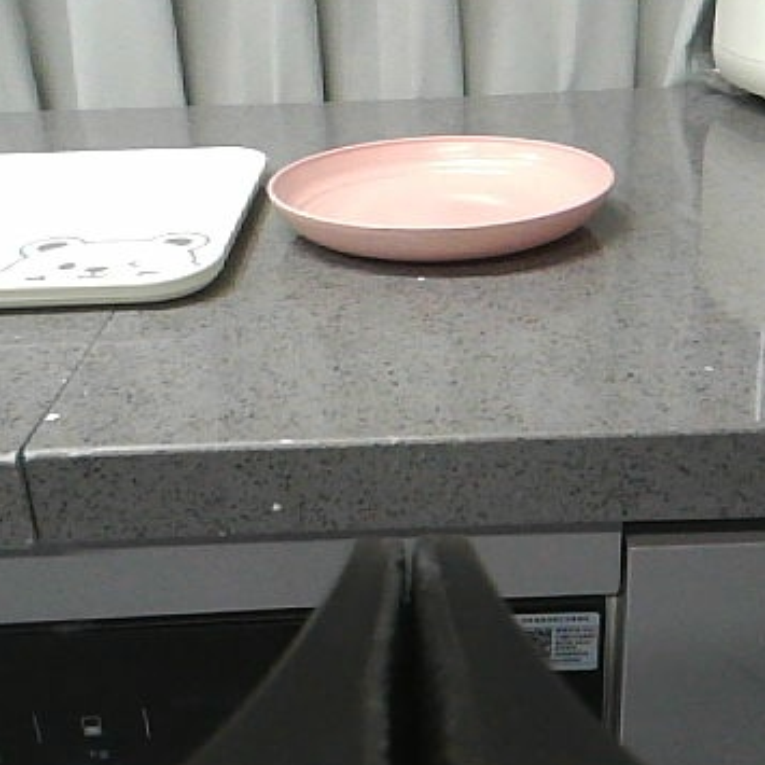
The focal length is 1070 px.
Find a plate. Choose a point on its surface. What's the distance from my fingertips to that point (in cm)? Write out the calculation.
Where the fingertips would meet: pixel (410, 620), depth ≈ 12.0 cm
Plate: pixel (427, 199), depth ≈ 65.3 cm
Ahead = object depth - fingertip depth = 65.3 - 12.0 = 53.3 cm
Right of the fingertips ≈ 1.1 cm
Down from the fingertips ≈ -12.4 cm
Distance = √(ahead² + right² + down²) = √(53.3² + 1.1² + (-12.4)²) = 54.7 cm
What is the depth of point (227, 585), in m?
0.430
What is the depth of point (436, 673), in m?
0.093
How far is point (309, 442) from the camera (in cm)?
39.8
